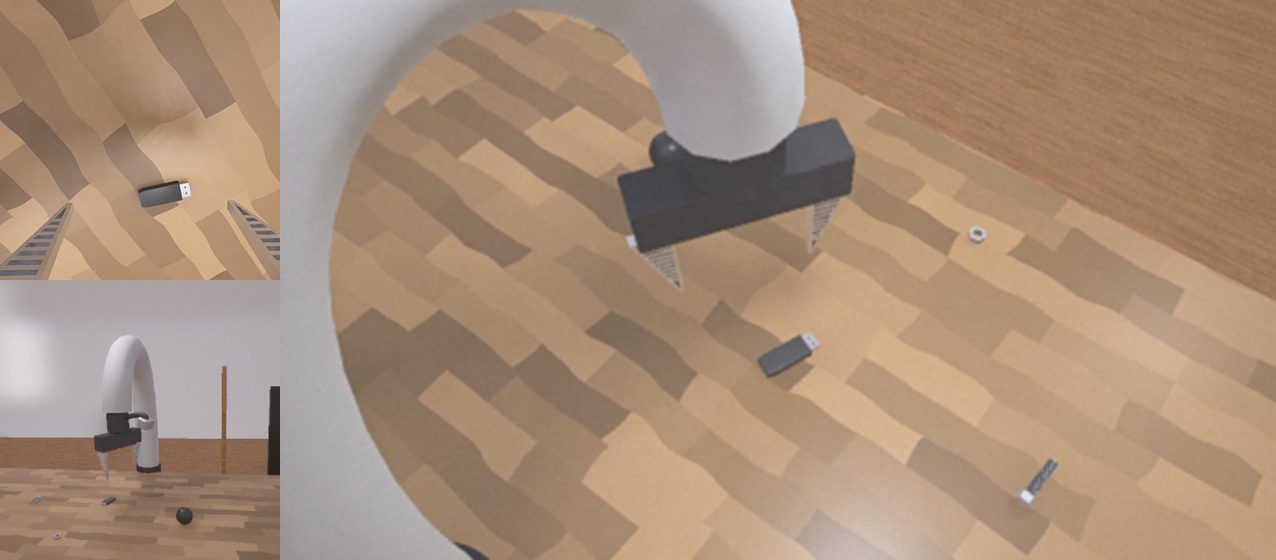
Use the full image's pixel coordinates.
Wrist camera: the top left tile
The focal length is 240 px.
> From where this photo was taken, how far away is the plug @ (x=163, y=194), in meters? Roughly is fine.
The plug @ (x=163, y=194) lies at roughly 0.23m from the camera.
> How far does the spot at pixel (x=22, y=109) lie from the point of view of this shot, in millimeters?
The spot at pixel (x=22, y=109) is at a depth of 212mm.
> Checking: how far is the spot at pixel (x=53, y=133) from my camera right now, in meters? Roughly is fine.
The estimated depth of the spot at pixel (x=53, y=133) from the camera is 0.22m.
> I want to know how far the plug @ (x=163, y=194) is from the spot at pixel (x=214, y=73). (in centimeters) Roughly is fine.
A string stretched from the plug @ (x=163, y=194) to the spot at pixel (x=214, y=73) would measure 12cm.
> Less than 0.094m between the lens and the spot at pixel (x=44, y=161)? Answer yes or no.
no
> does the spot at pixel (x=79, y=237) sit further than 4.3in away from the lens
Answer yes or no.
yes
